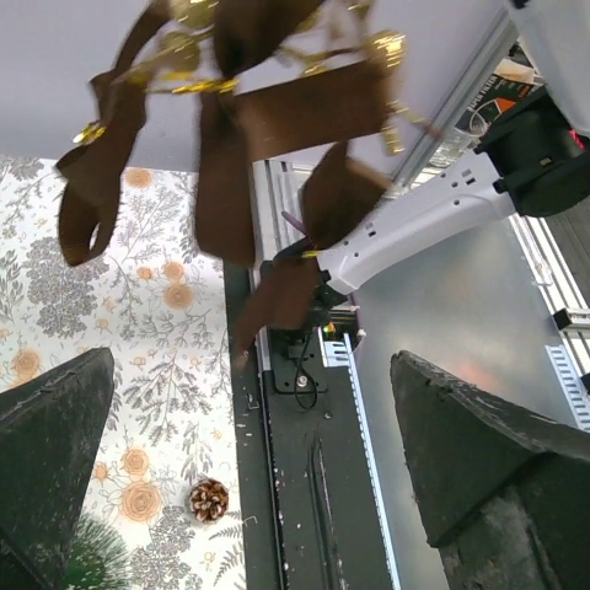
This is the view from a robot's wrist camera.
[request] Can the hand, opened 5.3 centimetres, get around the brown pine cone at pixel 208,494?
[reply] Yes
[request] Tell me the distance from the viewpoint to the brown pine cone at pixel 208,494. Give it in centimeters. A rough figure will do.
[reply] 49 centimetres
